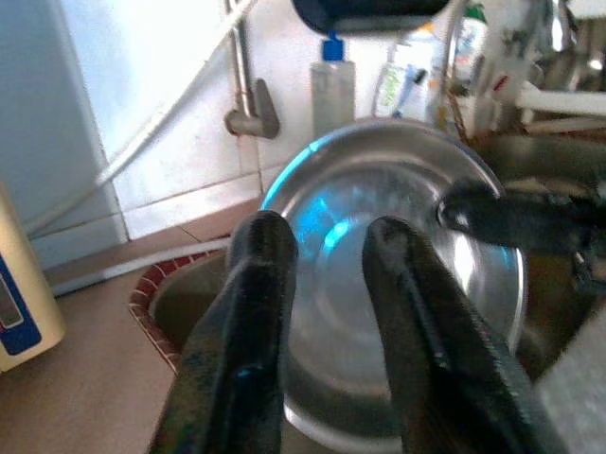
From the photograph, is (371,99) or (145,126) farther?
(371,99)

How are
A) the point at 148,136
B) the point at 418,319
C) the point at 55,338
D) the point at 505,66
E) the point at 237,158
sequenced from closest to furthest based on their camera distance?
the point at 418,319
the point at 55,338
the point at 148,136
the point at 237,158
the point at 505,66

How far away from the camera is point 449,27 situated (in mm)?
621

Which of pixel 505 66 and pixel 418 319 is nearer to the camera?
pixel 418 319

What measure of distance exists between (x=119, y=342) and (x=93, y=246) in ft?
0.531

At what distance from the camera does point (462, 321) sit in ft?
0.201

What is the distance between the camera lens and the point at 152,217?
448 millimetres

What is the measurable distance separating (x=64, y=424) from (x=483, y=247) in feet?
0.889

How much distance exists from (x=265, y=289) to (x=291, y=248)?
0.023 metres

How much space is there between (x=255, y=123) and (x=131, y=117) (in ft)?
0.438

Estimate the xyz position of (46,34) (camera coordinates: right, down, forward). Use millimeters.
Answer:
(-234, -174, 338)

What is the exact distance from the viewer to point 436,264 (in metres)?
0.075

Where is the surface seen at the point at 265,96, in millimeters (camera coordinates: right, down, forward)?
(-47, -150, 429)

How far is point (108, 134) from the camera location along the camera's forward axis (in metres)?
0.391

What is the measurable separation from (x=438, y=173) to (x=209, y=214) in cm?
35.1

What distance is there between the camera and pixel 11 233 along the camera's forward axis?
0.226 metres

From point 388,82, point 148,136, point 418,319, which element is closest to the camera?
point 418,319

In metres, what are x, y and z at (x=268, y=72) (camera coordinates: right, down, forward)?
(-0.051, -0.206, 0.501)

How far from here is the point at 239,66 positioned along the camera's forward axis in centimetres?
44.2

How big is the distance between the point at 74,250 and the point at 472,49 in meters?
0.664

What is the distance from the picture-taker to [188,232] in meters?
0.455

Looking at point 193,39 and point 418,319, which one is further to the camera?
point 193,39

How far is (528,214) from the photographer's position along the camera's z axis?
0.640 feet
